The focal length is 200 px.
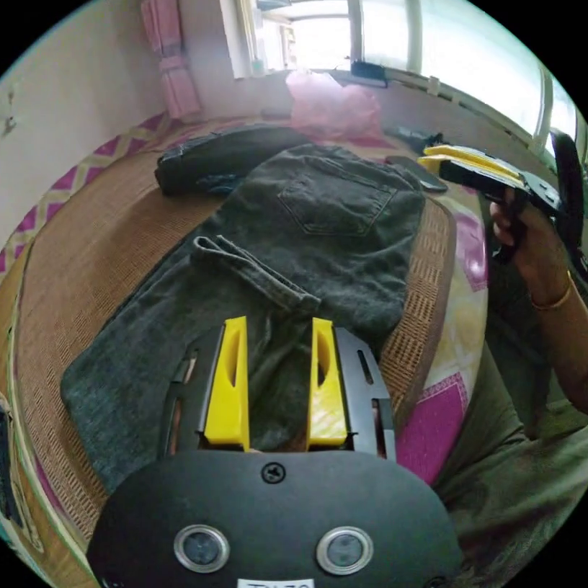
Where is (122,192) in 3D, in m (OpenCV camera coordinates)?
(-0.605, -0.390, 0.525)

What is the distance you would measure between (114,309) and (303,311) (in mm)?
283

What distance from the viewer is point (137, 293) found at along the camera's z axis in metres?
0.237

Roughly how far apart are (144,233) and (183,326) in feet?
0.889

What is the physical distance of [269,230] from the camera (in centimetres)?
27.8

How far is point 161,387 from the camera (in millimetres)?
170

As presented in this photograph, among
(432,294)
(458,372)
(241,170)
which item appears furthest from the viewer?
(241,170)

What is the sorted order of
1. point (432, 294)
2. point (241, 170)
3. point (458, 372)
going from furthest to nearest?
1. point (241, 170)
2. point (432, 294)
3. point (458, 372)

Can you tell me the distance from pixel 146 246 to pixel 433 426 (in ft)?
1.625

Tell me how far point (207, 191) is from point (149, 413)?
1.349ft

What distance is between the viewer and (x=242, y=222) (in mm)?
290

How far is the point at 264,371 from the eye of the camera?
178 mm

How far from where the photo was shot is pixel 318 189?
0.996 feet

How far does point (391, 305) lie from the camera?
21.0cm

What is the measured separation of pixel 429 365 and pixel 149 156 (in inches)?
53.51

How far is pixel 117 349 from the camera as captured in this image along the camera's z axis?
0.187 m

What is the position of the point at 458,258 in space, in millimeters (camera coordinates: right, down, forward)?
(268, -65, 270)

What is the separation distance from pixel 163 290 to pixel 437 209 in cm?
49.1

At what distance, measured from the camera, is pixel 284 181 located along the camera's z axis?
31.4 centimetres

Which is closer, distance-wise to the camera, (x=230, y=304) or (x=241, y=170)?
(x=230, y=304)

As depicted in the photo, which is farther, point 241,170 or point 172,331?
point 241,170

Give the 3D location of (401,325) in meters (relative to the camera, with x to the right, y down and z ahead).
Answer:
(0.120, 0.032, 0.209)

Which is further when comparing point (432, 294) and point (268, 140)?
point (268, 140)
